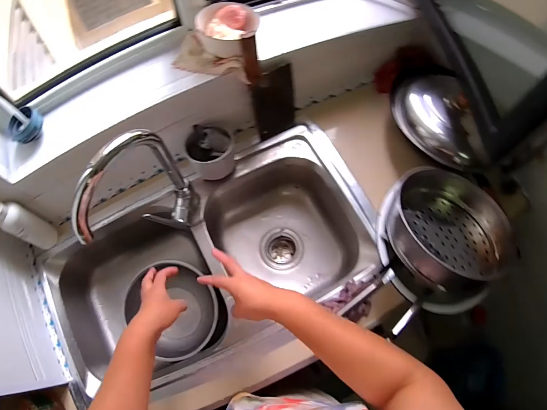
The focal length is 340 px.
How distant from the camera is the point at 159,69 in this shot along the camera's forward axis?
0.62 metres

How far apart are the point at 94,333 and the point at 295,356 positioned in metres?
0.56

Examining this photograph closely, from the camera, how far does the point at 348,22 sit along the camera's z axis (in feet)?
2.21

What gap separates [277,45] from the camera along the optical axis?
2.125 ft

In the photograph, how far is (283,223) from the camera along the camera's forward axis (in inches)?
35.09

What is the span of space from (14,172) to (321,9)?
0.76 meters

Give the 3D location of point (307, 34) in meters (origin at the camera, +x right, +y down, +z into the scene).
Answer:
(0.076, -0.359, 0.655)

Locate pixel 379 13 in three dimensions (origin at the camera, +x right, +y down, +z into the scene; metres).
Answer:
(0.254, -0.452, 0.689)

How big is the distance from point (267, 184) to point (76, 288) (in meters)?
0.61

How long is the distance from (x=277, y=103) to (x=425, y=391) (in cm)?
64.2

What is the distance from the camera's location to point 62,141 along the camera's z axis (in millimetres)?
566

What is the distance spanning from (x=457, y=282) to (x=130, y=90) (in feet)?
2.40

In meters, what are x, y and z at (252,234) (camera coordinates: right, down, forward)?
(-0.054, 0.075, 0.879)

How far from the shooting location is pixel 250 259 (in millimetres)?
853

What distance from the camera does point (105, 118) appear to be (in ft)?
1.91

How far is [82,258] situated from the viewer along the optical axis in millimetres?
868

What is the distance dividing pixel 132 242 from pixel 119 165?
22.8cm

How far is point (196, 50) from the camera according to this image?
2.052 feet
